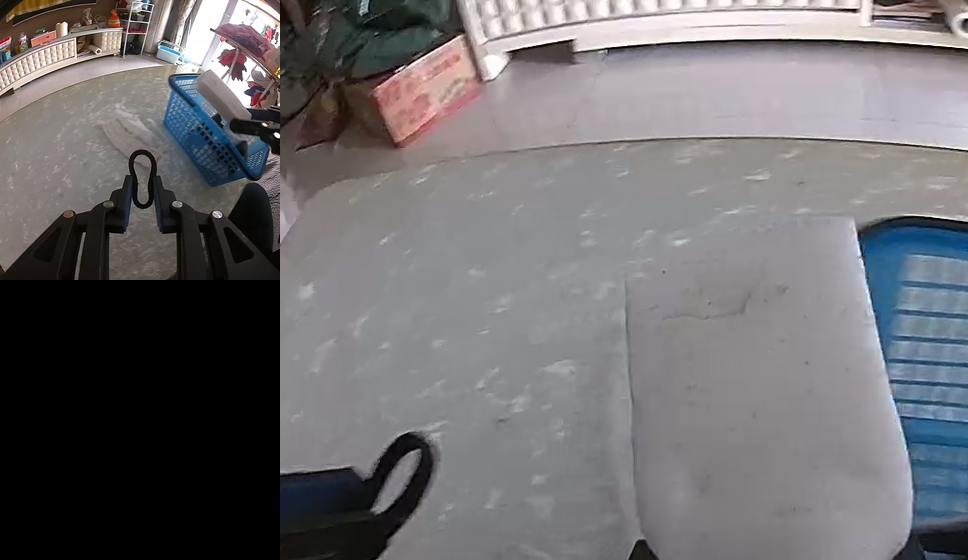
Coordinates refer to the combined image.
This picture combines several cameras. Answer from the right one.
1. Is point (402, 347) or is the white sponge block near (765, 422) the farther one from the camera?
Point (402, 347).
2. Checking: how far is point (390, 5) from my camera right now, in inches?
Point (390, 5) sits about 55.8 in away.
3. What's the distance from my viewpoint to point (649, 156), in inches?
That's 19.6 in.
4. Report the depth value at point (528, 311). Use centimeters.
Point (528, 311) sits about 40.4 cm away.
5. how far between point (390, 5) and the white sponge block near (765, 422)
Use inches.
Straight line: 66.5 in.
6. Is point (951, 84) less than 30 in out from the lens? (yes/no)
No.
